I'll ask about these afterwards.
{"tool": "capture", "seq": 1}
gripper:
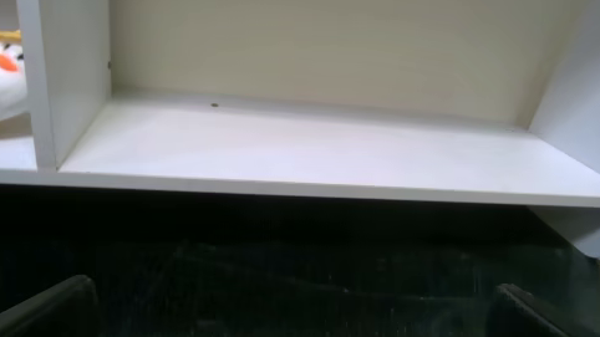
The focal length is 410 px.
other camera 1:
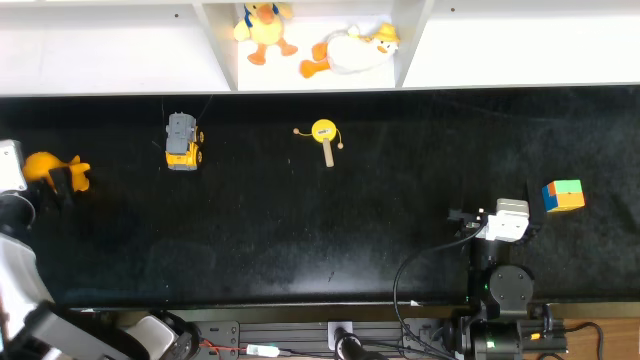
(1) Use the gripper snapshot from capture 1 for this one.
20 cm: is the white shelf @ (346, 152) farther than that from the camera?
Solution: yep
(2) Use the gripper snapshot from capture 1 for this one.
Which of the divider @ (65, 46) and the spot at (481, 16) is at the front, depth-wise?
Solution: the divider @ (65, 46)
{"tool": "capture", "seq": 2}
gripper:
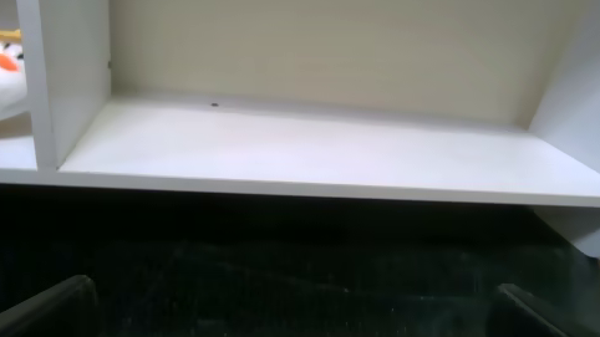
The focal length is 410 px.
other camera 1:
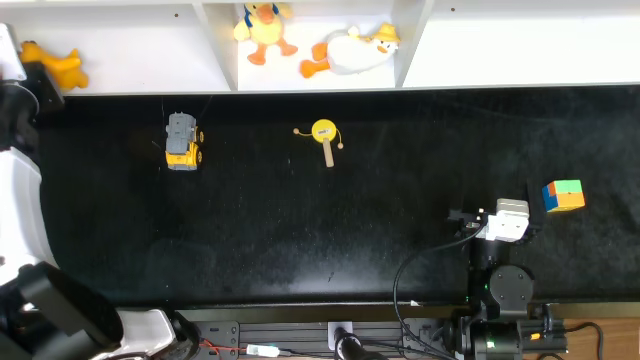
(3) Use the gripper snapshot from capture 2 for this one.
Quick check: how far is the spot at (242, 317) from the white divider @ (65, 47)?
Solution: ~24 cm
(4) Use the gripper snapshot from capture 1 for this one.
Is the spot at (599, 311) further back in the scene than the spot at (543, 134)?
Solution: nope
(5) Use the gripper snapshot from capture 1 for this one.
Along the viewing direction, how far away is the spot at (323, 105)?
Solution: ~50 cm
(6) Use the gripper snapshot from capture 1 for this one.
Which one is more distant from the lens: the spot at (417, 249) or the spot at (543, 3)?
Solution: the spot at (543, 3)
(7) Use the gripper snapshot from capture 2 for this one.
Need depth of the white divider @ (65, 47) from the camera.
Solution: ~29 cm
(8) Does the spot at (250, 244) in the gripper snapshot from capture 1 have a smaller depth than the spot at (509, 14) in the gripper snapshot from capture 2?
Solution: yep
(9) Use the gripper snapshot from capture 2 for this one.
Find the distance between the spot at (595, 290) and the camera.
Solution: ~40 cm
